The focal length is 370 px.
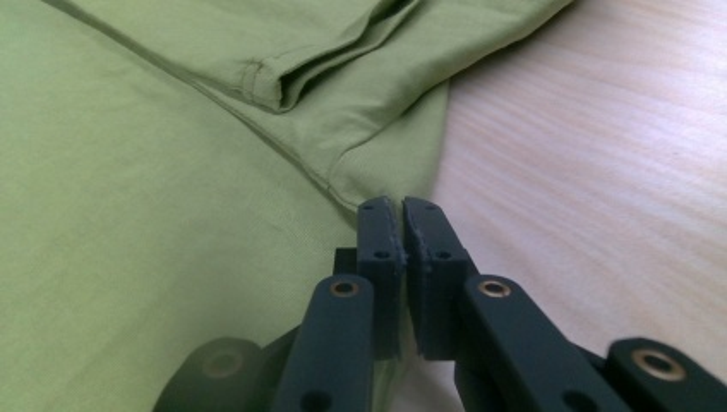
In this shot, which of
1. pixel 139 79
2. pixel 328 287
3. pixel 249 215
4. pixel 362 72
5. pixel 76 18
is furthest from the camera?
pixel 76 18

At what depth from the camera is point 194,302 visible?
108mm

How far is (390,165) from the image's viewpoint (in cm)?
10.8

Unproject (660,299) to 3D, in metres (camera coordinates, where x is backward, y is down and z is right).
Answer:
(-0.104, 0.026, 0.084)

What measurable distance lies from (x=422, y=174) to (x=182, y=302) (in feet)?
0.259

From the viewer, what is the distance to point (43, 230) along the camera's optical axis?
124 millimetres

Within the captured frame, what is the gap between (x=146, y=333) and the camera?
0.344 feet

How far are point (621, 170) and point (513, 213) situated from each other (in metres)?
0.043

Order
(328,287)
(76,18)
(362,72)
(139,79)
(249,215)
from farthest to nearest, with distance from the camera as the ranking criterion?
(76,18), (139,79), (362,72), (249,215), (328,287)

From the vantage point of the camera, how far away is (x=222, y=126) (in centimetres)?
13.6

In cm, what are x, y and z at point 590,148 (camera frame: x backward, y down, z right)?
(-13.2, -2.0, 8.1)

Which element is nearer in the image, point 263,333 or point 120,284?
point 263,333

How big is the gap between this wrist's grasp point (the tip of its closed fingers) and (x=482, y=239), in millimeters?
29

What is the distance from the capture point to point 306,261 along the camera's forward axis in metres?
0.096

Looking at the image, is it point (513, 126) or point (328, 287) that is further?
point (513, 126)

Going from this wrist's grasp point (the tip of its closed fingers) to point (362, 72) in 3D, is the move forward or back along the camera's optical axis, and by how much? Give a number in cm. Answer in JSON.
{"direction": "forward", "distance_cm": 2.2}

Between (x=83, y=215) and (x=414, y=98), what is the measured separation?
110 millimetres

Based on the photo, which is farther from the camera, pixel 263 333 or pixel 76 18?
pixel 76 18

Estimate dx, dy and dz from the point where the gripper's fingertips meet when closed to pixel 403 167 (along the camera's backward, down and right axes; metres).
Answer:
(0.004, -0.018, 0.003)

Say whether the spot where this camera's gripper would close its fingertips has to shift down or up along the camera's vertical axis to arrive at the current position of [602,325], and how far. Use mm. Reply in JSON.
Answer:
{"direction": "down", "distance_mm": 26}

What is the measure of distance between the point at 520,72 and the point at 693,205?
77 mm

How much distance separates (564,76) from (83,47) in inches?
8.57

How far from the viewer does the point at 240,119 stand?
138mm

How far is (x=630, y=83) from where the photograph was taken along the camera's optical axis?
148mm

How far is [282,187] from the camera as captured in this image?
4.41 inches

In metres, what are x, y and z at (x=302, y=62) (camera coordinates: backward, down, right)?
(-0.140, -0.054, -0.023)

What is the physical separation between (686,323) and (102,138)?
195mm
